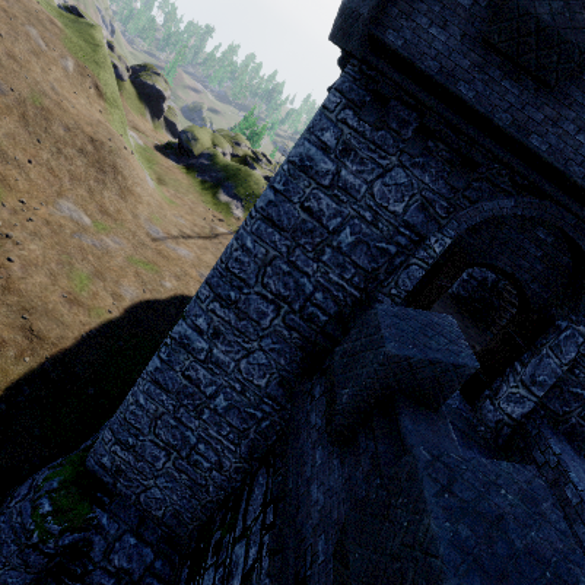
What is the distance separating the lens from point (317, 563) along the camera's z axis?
21.0ft

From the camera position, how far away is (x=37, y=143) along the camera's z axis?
25.9 metres

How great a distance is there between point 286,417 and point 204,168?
37745 millimetres

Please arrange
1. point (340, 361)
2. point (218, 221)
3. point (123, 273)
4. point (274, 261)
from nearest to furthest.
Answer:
point (340, 361), point (274, 261), point (123, 273), point (218, 221)

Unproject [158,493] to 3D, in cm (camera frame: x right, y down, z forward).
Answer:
(-336, 500, 1267)

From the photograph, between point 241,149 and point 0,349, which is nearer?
point 0,349

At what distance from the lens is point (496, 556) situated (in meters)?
4.04

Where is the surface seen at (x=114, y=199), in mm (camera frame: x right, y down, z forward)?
(-10666, -5748, 28103)

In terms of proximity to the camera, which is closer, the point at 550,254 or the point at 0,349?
the point at 550,254

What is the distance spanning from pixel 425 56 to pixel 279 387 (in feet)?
24.1

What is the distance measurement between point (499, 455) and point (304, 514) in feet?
14.5

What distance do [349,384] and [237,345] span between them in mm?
4279

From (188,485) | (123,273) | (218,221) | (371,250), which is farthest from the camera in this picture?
(218,221)

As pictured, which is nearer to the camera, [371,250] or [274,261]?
[371,250]

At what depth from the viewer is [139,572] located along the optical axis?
12513 mm

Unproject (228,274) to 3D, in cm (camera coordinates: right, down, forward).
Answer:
(-136, -43, 1013)

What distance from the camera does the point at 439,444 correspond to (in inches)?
248

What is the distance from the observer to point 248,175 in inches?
1734

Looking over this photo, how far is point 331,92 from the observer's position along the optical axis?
8540 mm

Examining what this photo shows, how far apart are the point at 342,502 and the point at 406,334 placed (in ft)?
7.88

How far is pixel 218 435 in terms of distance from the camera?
1160 cm

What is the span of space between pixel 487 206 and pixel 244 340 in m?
5.79

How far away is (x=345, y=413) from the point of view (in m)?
6.91
